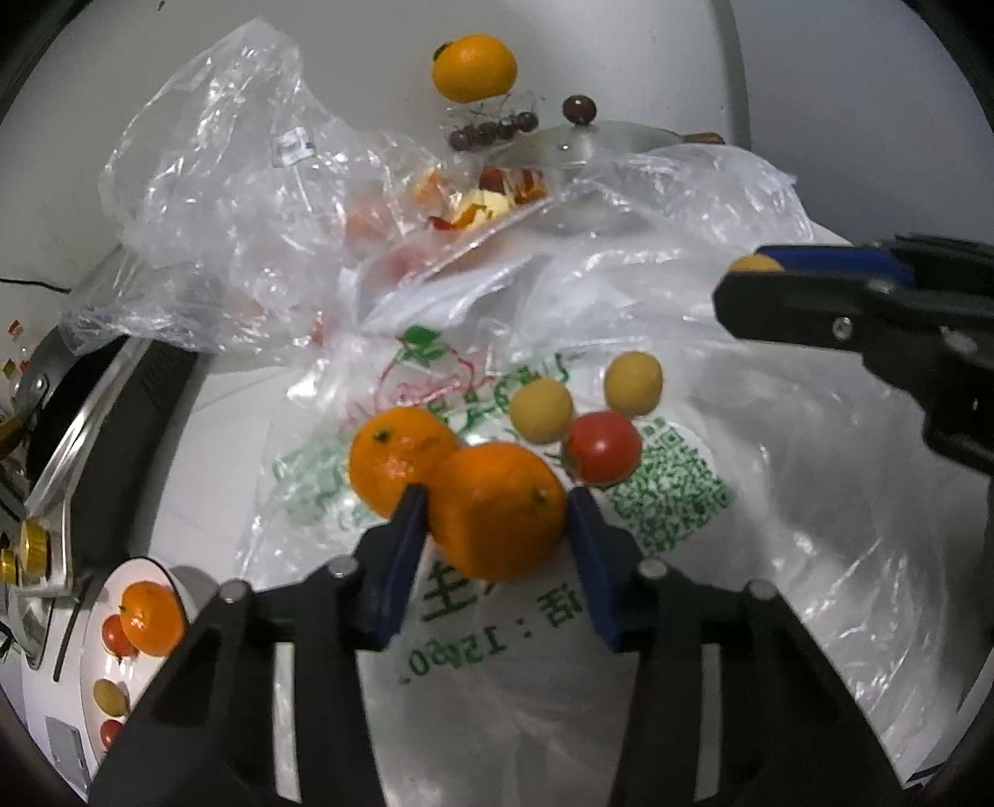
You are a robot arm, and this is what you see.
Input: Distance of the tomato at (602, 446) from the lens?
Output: approximately 0.127 metres
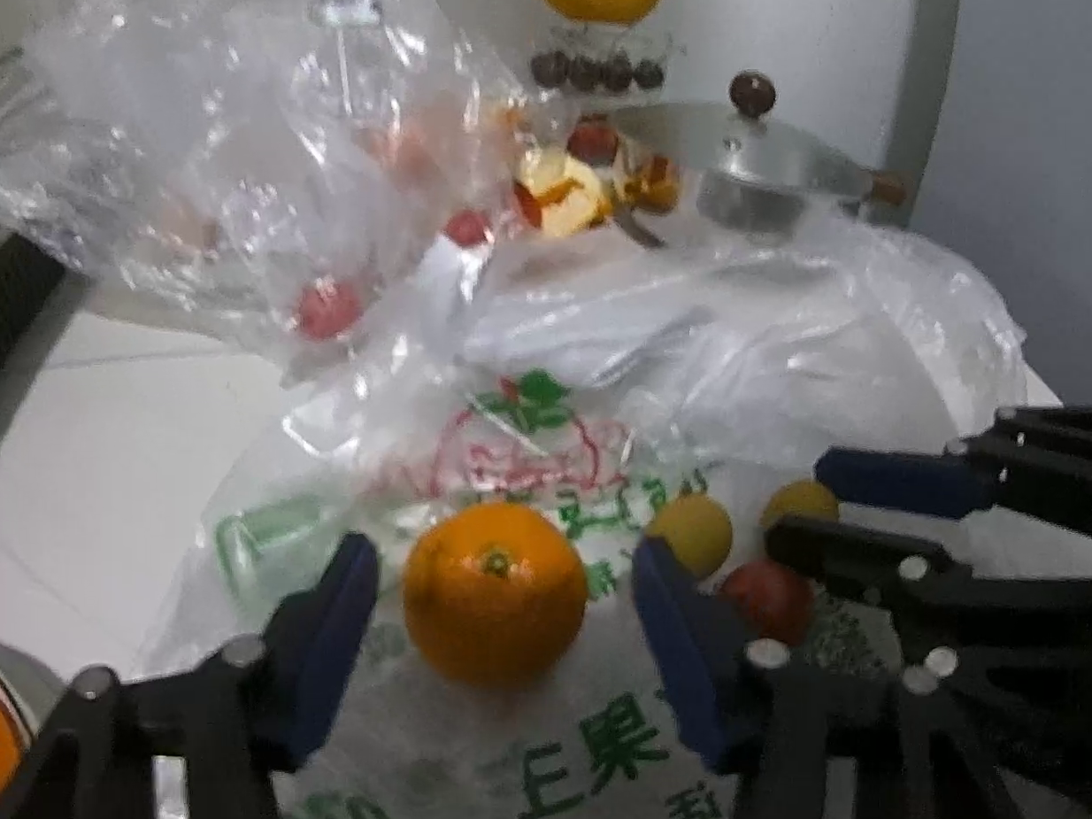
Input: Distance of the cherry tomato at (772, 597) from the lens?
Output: approximately 0.122 metres
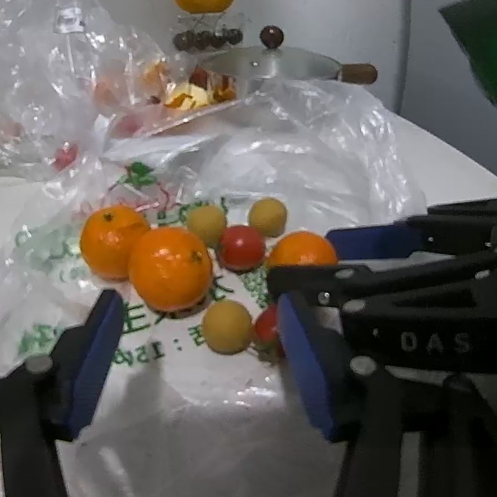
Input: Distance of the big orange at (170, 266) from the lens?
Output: approximately 0.164 metres
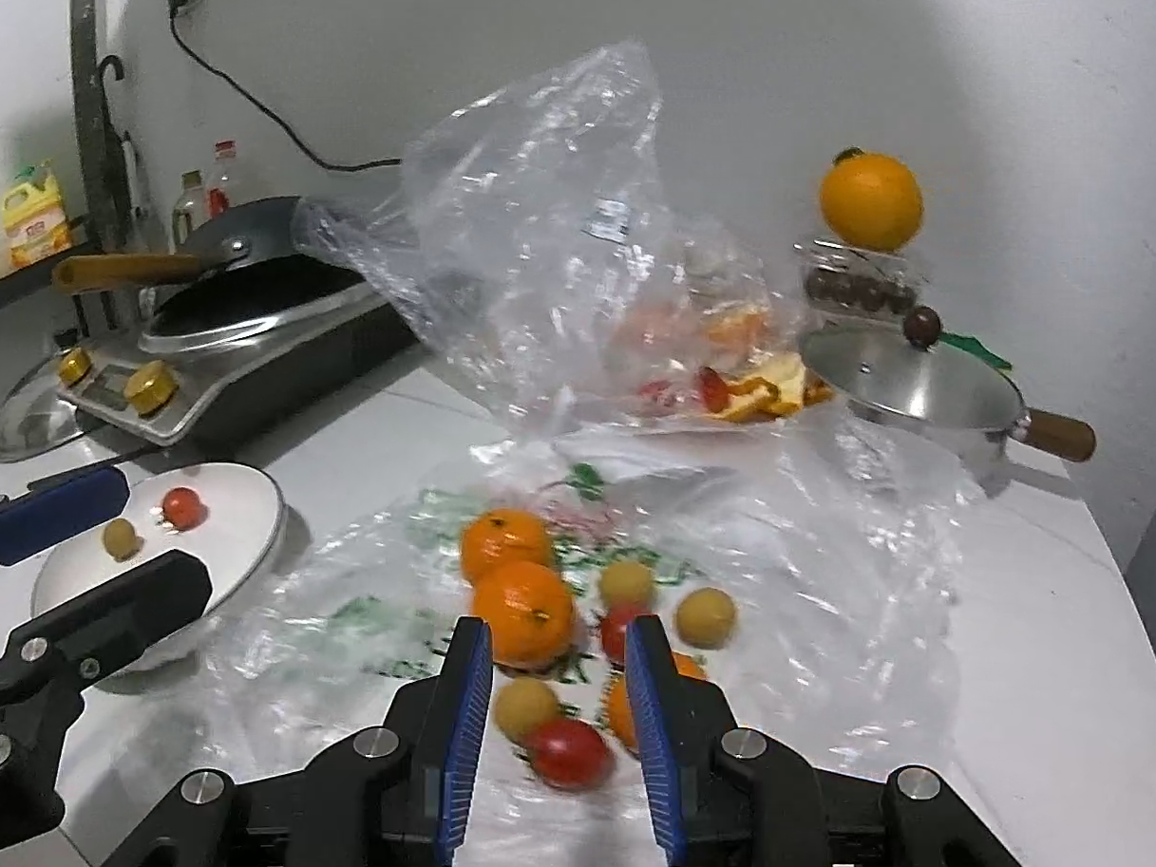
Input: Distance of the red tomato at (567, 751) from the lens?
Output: approximately 0.188 metres
